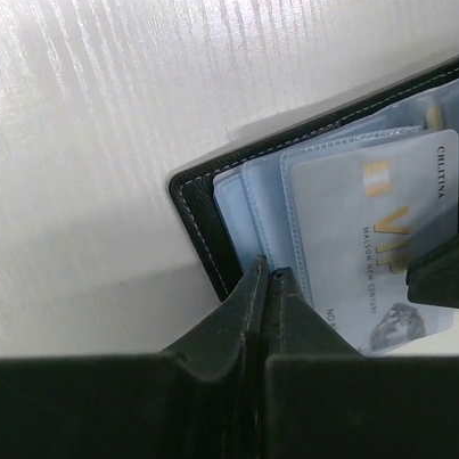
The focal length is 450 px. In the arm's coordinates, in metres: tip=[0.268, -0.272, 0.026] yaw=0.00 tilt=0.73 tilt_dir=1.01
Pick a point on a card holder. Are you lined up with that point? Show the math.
Card holder: pixel (193, 186)
Spot straight below the gripper: (264, 266)
Gap right in the picture ≈ -0.024 m
Gap up in the picture ≈ 0.032 m
Picture right, in the arm's axes = (cos(yaw), sin(yaw)) = (cos(0.00), sin(0.00)) = (1.000, 0.000)
Picture up, in the arm's axes = (-sin(yaw), cos(yaw)) = (0.000, 1.000)
Move = gap right × picture right + gap up × picture up = -0.024 × (1.000, 0.000) + 0.032 × (0.000, 1.000) = (-0.024, 0.032) m
Target = tip + move = (0.268, -0.272) + (-0.024, 0.032) = (0.244, -0.240) m
Length of the move = √((-0.024)² + 0.032²) = 0.040 m
Lined up (within 0.02 m)? 0.040 ≥ 0.02, so no
